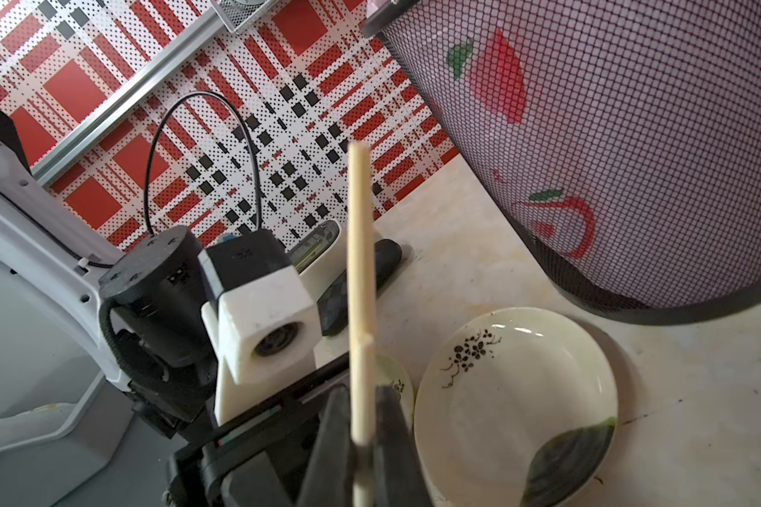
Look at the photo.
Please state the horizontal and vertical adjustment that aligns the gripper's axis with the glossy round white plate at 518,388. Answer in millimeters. Move the gripper 122 mm right and 160 mm down.
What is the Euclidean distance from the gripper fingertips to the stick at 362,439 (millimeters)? The gap is 20 mm.
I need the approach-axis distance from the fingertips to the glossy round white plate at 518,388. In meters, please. Looks like 0.141 m.
